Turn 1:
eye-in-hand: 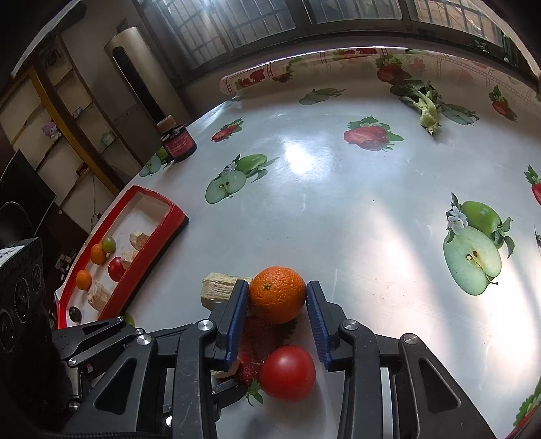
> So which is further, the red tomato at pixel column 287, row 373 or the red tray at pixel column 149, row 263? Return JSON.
{"estimate": "red tray"}
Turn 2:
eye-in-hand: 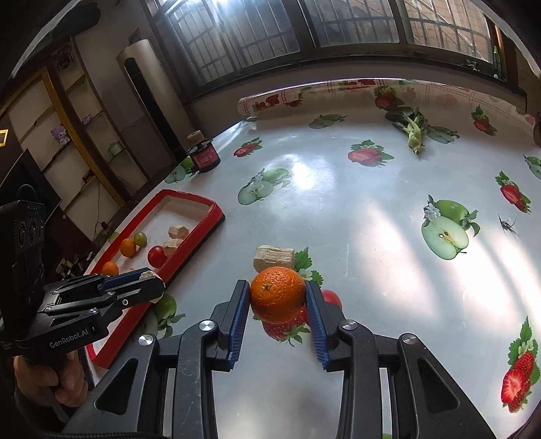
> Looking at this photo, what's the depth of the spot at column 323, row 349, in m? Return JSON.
{"estimate_m": 0.069}
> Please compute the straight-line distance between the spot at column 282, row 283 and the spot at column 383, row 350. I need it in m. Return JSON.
{"estimate_m": 0.069}
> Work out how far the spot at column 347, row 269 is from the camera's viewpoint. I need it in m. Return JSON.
{"estimate_m": 0.186}
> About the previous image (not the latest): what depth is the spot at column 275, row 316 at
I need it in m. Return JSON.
{"estimate_m": 0.115}
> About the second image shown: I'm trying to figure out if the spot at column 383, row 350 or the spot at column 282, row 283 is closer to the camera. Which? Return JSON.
{"estimate": "spot at column 383, row 350"}
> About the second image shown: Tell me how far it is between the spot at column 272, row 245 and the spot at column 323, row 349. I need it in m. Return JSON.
{"estimate_m": 0.170}
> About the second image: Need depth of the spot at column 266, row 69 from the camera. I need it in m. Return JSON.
{"estimate_m": 1.214}
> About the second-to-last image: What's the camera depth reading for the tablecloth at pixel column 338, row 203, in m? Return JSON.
{"estimate_m": 0.173}
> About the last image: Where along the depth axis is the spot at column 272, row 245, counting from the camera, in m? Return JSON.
{"estimate_m": 0.236}
